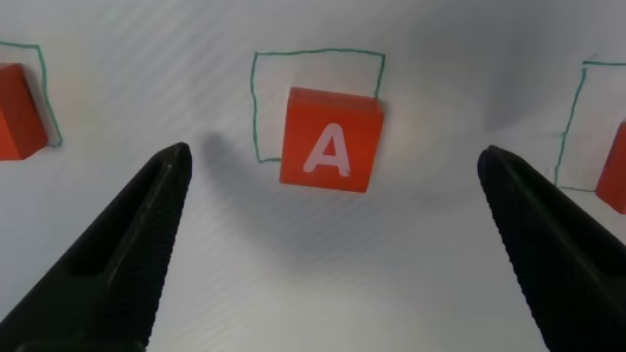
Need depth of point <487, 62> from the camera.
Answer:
122 mm
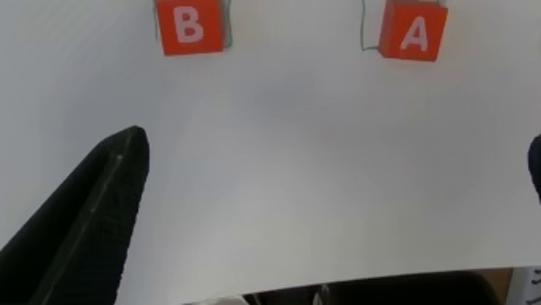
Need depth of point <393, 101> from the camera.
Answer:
296 mm
